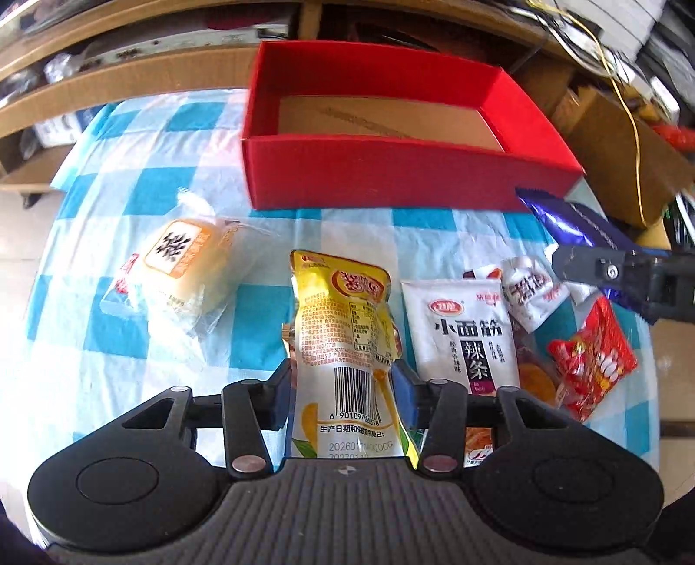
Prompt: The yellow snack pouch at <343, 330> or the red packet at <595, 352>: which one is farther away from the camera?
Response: red packet

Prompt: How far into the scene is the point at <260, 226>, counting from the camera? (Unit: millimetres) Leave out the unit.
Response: 228

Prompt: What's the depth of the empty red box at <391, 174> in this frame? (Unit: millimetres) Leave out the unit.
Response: 217

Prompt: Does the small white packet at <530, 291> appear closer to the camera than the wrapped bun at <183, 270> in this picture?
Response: No.

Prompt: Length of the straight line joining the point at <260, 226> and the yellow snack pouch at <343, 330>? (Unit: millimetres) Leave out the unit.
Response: 121

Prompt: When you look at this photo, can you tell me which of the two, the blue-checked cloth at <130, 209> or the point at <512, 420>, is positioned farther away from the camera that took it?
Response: blue-checked cloth at <130, 209>

